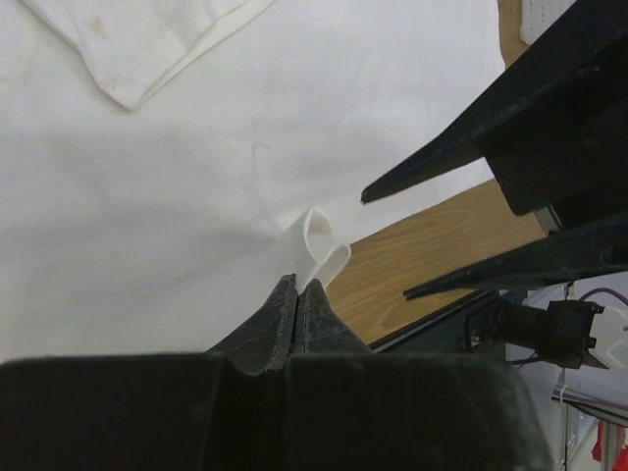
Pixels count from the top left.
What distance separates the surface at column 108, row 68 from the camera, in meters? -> Approximately 0.224 meters.
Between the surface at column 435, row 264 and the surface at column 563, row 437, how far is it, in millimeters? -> I get 686 millimeters.
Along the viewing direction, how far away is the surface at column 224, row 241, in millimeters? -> That's 287 millimeters.
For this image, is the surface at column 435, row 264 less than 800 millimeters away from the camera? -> Yes.
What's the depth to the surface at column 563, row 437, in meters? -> Looks like 0.850 meters.
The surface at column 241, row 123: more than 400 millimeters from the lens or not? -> No.
